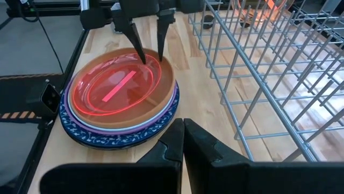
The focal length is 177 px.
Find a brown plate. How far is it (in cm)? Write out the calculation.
Location: (161, 105)
Opposite edges: (71, 102), (173, 75)
Apparent size = √((173 - 71)² + (102 - 75)²) = 106 px
Actual size ≈ 17.4 cm
Depth = focal length × actual size / apparent size = 177 × 17.4 / 106 = 29.1 cm
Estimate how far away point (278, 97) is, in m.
0.369
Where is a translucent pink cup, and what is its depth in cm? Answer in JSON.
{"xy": [116, 85], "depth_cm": 31.6}
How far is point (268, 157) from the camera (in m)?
0.279
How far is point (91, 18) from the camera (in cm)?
26.5
